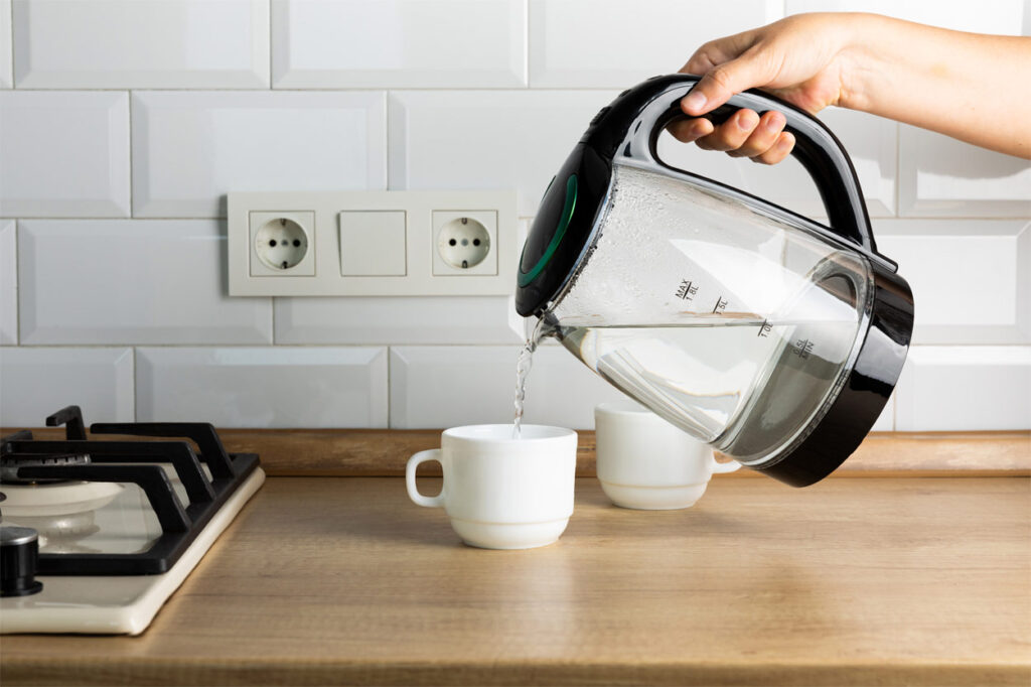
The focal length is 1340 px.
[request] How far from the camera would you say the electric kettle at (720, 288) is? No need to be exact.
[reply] Its depth is about 78 centimetres.
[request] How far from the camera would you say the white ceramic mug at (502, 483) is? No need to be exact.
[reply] Its depth is about 81 centimetres.
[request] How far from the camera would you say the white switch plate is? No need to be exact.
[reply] Its depth is about 105 centimetres.
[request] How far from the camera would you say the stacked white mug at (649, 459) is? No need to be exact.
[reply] Its depth is about 91 centimetres.
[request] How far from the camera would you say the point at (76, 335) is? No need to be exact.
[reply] Its depth is about 107 centimetres.
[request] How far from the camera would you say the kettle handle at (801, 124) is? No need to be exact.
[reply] Its depth is about 82 centimetres.
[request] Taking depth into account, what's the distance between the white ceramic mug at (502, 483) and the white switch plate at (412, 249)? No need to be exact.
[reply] That's roughly 30 centimetres.
